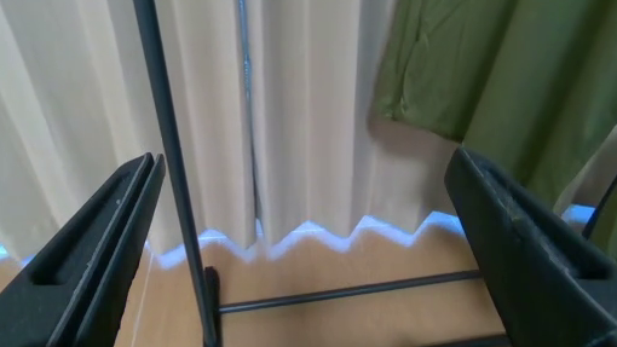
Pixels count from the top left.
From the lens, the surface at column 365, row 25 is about 62.6 cm away.
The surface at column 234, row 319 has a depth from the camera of 77.6 cm.
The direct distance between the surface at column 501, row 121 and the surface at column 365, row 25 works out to 24.4 cm.
